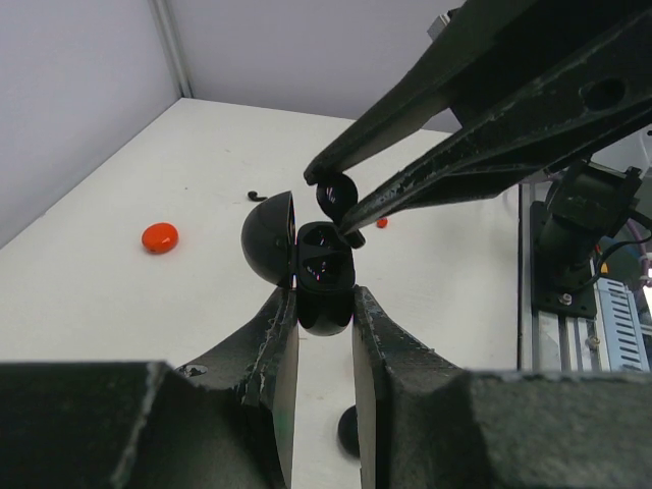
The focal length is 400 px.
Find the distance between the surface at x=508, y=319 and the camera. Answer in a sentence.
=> In this image, the depth of the surface at x=508, y=319 is roughly 462 millimetres.
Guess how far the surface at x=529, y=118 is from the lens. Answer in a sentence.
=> Relative to the camera, the surface at x=529, y=118 sits at a depth of 109 millimetres.
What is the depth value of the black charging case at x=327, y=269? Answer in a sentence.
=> The scene depth at the black charging case at x=327, y=269 is 138 millimetres.
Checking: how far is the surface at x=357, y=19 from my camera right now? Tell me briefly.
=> The surface at x=357, y=19 is at a depth of 693 millimetres.
